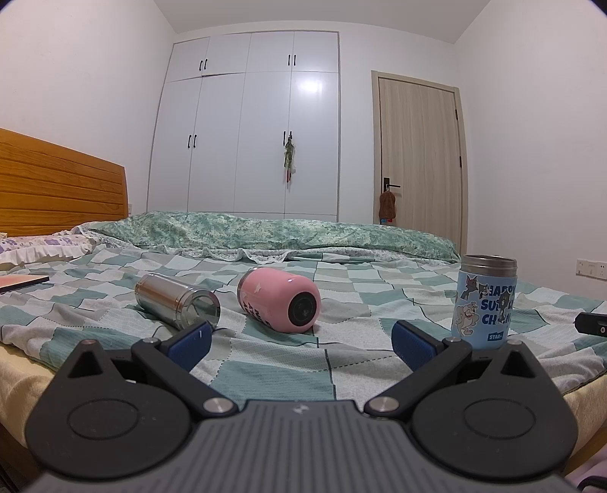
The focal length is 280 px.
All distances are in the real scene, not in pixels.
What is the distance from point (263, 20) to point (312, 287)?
9.922 ft

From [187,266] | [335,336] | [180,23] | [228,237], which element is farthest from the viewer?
[180,23]

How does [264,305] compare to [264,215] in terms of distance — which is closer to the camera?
[264,305]

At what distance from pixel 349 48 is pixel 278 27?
2.478 feet

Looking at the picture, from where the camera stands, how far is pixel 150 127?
2184mm

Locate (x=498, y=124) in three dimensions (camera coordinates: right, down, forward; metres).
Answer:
(1.601, -1.044, 1.728)

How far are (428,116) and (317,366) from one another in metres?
2.677

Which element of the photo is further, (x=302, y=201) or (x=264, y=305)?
(x=302, y=201)

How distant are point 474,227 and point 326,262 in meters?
1.926

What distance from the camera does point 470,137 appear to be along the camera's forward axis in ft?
7.216

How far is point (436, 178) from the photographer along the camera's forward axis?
2.280 metres

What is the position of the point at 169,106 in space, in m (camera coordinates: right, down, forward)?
(-1.270, -1.399, 2.231)

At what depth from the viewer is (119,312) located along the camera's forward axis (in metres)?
0.331

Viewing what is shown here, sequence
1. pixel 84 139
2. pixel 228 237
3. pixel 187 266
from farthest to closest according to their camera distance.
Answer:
pixel 84 139 → pixel 228 237 → pixel 187 266

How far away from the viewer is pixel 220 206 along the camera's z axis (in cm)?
230.3

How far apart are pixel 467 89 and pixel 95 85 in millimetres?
3169

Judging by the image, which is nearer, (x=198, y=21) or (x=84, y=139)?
(x=84, y=139)

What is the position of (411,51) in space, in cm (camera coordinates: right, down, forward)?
(109.9, -204.1, 217.5)

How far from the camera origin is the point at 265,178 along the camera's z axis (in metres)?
2.283

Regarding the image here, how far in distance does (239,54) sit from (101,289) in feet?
8.581

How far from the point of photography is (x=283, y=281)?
36.4cm

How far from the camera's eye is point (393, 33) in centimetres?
216.0

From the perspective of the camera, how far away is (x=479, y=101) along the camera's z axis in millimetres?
1925
